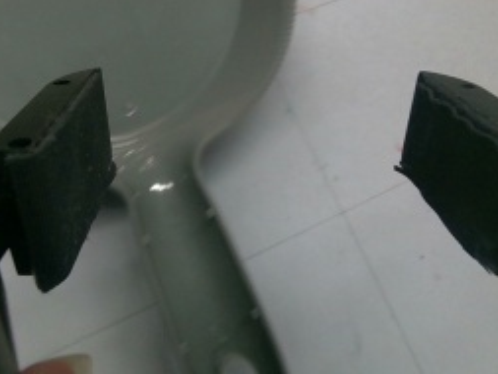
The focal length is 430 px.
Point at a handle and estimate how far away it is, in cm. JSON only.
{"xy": [207, 300], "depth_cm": 16.2}
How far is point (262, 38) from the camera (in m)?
0.20
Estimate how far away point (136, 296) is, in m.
0.16
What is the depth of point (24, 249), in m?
0.08
